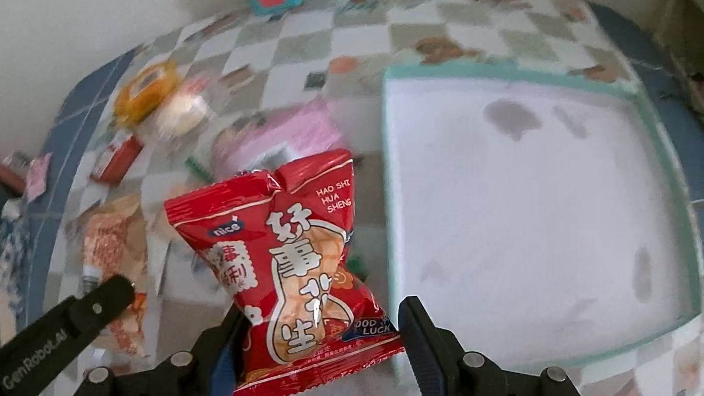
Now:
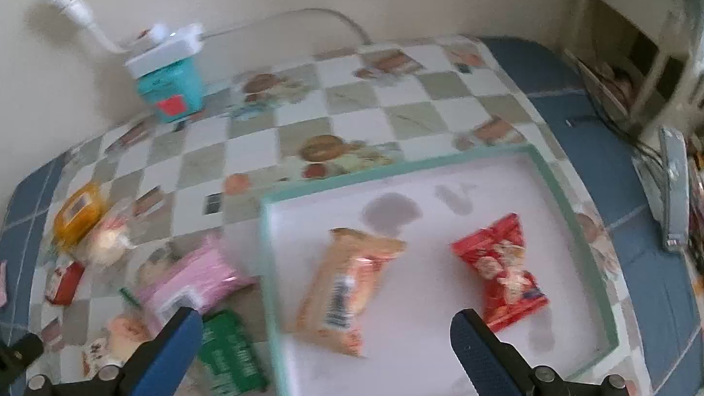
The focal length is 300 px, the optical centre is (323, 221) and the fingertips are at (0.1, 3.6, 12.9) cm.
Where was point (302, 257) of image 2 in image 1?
[422, 141]
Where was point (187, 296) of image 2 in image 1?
[282, 153]
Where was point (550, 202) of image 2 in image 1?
[650, 155]
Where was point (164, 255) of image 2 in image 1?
[251, 123]
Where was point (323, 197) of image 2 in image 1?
[446, 86]
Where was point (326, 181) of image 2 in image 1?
[452, 67]
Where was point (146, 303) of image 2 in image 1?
[225, 162]
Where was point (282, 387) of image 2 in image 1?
[394, 274]
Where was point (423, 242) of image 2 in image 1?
[544, 151]
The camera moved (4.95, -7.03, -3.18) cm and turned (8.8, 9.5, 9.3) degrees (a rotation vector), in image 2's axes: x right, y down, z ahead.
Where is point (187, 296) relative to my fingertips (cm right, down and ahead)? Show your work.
In image 1: (282, 153)
Lens distortion: too large to triangulate
Depth ≈ 22.6 cm
Right of the camera ≈ -11.4 cm
Down from the camera ≈ 6.2 cm
From the fingertips = (right, down, depth) − fingertips = (-11.4, 6.2, 22.6) − (0.1, 3.6, 12.9) = (-11.5, 2.6, 9.7) cm
Between the fingers? no
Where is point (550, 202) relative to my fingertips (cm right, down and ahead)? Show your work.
In image 1: (650, 155)
Lens distortion: too large to triangulate
Depth ≈ 24.8 cm
Right of the camera ≈ 23.7 cm
Down from the camera ≈ -2.0 cm
From the fingertips = (right, down, depth) − fingertips = (23.7, -2.0, 24.8) − (0.1, 3.6, 12.9) = (23.6, -5.6, 11.9) cm
Between the fingers? no
